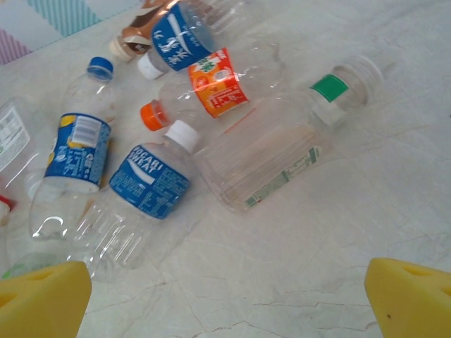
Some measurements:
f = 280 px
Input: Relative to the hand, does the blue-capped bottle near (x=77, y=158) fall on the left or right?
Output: Left.
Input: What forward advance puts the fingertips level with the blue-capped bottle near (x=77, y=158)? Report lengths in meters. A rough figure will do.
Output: About 0.20 meters.
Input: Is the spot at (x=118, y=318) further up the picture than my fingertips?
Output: No.
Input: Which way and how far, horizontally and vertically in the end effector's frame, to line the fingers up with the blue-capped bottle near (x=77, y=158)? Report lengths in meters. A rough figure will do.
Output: Left 0.16 meters, then down 0.05 meters.
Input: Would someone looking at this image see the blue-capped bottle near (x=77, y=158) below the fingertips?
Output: No.
